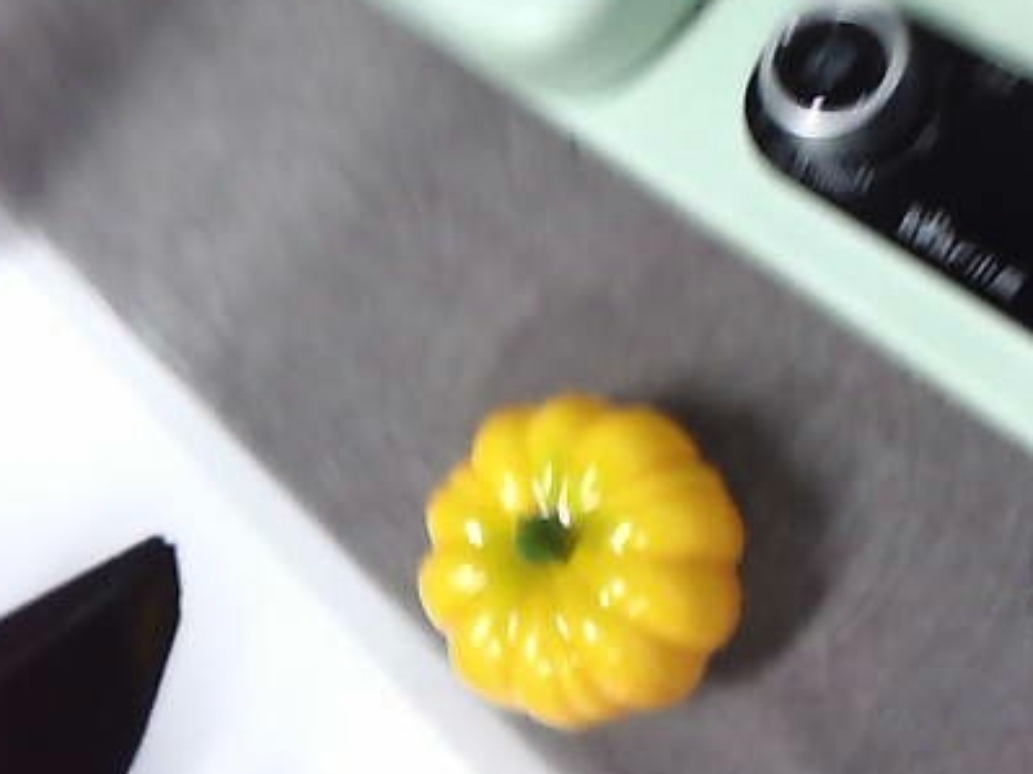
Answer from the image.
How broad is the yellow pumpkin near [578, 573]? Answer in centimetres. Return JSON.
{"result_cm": 7.9}

